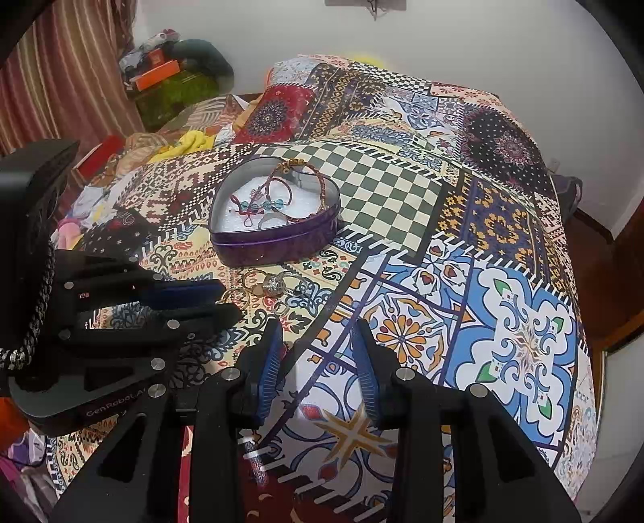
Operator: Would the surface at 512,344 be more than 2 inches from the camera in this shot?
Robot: Yes
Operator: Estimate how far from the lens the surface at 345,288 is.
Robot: 6.6 inches
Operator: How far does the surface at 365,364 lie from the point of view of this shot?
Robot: 3.7 inches
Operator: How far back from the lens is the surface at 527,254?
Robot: 6.7 inches
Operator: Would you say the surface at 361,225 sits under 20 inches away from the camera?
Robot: Yes
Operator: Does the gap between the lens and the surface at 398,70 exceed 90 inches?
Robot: No
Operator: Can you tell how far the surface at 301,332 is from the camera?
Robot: 5.8 inches
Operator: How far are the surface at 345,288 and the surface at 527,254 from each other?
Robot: 7.2 inches
